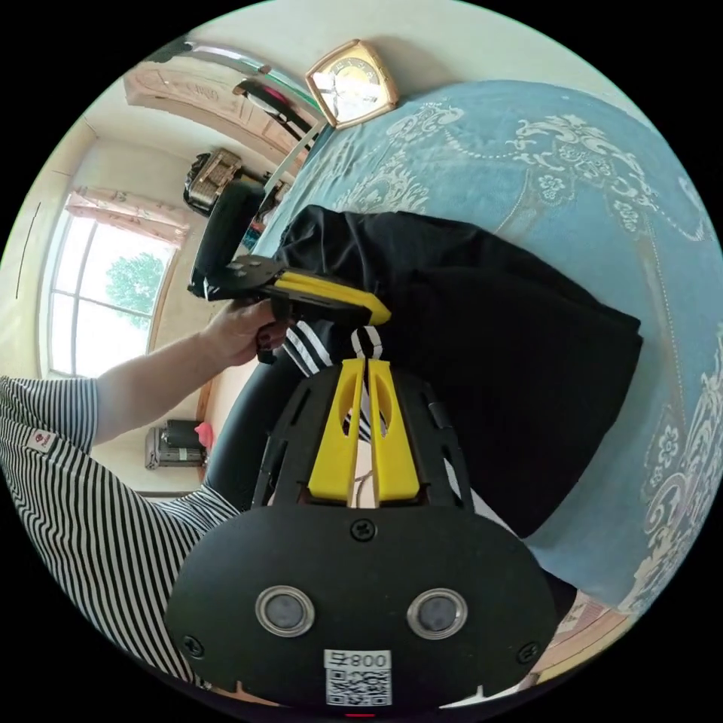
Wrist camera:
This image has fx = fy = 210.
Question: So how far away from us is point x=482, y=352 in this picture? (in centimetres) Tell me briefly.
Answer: The depth is 15.3 centimetres.

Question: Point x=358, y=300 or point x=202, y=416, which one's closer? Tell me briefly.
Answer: That would be point x=358, y=300.

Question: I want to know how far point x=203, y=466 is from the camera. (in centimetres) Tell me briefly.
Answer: 237.9 centimetres, roughly.

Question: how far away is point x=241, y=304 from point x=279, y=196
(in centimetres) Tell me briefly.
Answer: About 192.6 centimetres, straight-line.

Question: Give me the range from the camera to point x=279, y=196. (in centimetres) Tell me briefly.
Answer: I'd estimate 136.0 centimetres.

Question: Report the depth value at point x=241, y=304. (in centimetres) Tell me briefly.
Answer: Looks like 17.3 centimetres.

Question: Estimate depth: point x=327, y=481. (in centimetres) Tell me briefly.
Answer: Close to 6.1 centimetres.

